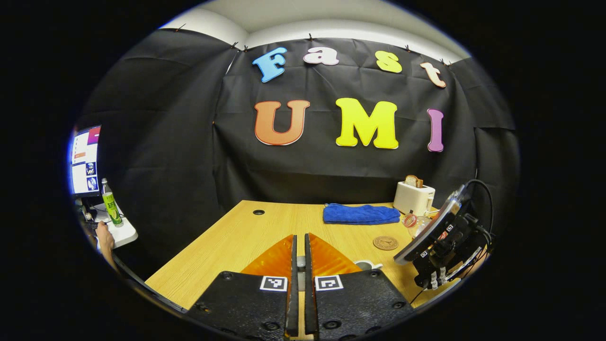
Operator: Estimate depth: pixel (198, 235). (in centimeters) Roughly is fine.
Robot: 66 centimeters
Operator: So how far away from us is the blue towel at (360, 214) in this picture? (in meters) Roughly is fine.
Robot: 0.58 meters
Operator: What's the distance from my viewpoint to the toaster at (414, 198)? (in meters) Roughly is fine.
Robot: 0.53 meters
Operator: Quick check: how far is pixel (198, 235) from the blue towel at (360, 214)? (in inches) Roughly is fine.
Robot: 34 inches
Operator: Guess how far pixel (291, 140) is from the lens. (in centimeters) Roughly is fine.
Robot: 75 centimeters
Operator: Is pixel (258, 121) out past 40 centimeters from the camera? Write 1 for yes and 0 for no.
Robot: 1
